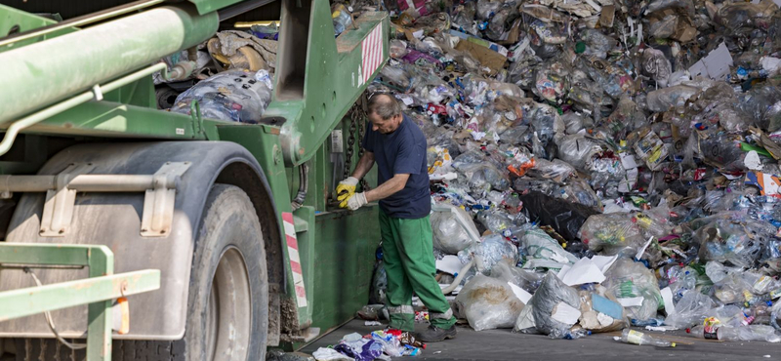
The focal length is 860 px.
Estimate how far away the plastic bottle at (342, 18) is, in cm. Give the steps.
Opposite edges: (336, 3), (342, 33)
True size: about 19.8 cm
Apparent size = sqrt((342 - 336)^2 + (33 - 3)^2) = 31 px
Distance from the camera = focal length * true size / apparent size = 860 * 19.8 / 31 = 549.3 cm
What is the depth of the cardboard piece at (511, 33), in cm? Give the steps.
Opposite edges: (520, 18), (502, 44)
True size: about 35.8 cm
Apparent size = sqrt((520 - 502)^2 + (44 - 18)^2) = 32 px
Distance from the camera = focal length * true size / apparent size = 860 * 35.8 / 32 = 962.1 cm
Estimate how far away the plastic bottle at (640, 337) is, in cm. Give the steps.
Opposite edges: (620, 334), (675, 346)
True size: about 29.8 cm
Apparent size = sqrt((675 - 620)^2 + (346 - 334)^2) = 56 px
Distance from the camera = focal length * true size / apparent size = 860 * 29.8 / 56 = 457.6 cm
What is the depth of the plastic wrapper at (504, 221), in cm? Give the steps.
Opposite edges: (478, 212), (526, 223)
True size: about 37.6 cm
Apparent size = sqrt((526 - 478)^2 + (223 - 212)^2) = 49 px
Distance from the camera = focal length * true size / apparent size = 860 * 37.6 / 49 = 659.9 cm
